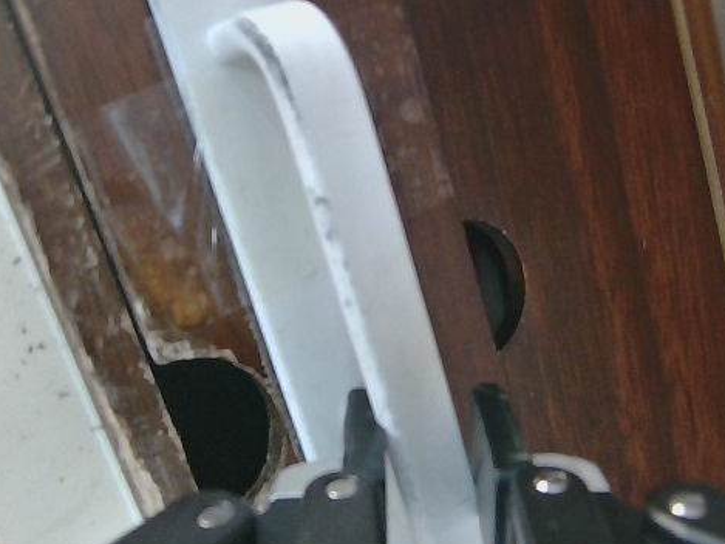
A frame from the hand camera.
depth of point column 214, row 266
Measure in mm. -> about 157 millimeters
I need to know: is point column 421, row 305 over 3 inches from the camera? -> yes
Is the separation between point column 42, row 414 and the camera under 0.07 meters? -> no
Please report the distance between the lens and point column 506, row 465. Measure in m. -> about 0.120 meters
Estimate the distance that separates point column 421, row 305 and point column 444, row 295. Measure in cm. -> about 4.9 centimeters
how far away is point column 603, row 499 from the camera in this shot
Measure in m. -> about 0.109 meters
